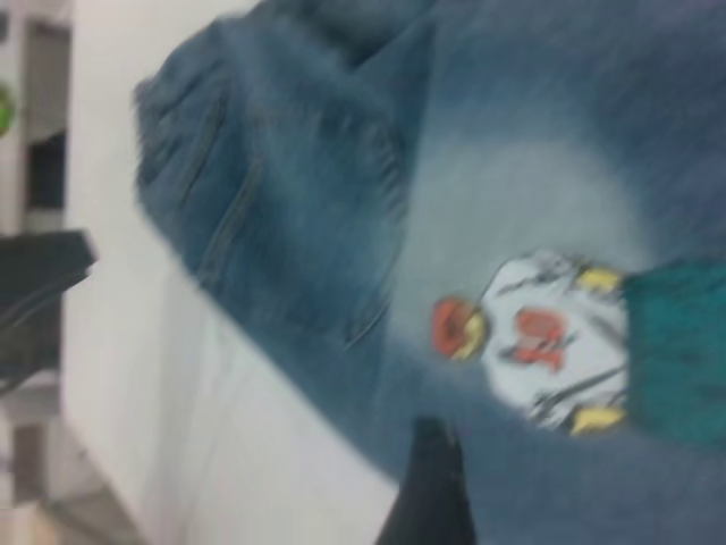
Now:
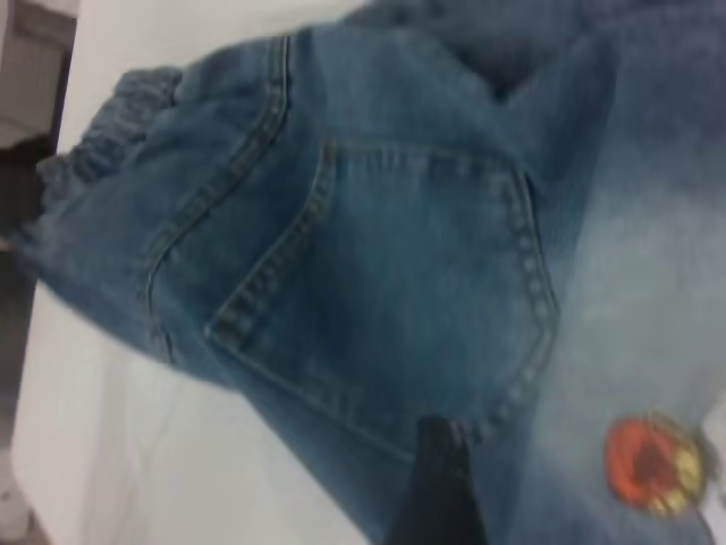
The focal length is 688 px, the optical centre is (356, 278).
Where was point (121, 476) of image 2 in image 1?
[148, 402]
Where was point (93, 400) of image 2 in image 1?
[123, 343]
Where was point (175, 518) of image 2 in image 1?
[187, 431]
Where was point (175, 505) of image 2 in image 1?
[186, 421]
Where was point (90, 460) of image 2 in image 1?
[124, 392]
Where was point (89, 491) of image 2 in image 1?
[125, 418]
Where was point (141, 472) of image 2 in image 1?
[161, 398]
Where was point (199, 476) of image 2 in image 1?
[201, 395]
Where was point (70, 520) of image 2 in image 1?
[114, 444]
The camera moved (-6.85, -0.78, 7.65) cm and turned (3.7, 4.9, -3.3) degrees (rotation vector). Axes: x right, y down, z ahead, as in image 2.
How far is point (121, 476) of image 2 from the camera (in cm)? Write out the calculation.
Same point in image 1: (148, 402)
Lens distortion: small
Without the rotation = (148, 402) rotated by (-3.7, -4.9, 3.3) degrees = (70, 439)
Shift in x = 70 − 121 = -51 px
Pixels from centre = 70 − 356 = -286 px
Depth = (focal length × move right − pixels from centre × move ahead) ÷ shift = (688 × (-6.85) − (-286) × 7.65) ÷ (-51) = (-4712.8 − (-2187.9)) ÷ (-51) = -2524.9 ÷ (-51) = 49.5 cm
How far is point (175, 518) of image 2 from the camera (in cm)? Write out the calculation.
Same point in image 1: (187, 431)
Lens distortion: small
Without the rotation = (187, 431) rotated by (-3.7, -4.9, 3.3) degrees = (109, 471)
Shift in x = 109 − 175 = -66 px
Pixels from centre = 109 − 356 = -247 px
Depth = (focal length × move right − pixels from centre × move ahead) ÷ shift = (688 × (-6.85) − (-247) × 7.65) ÷ (-66) = (-4712.8 − (-1889.55)) ÷ (-66) = -2823.25 ÷ (-66) = 42.8 cm
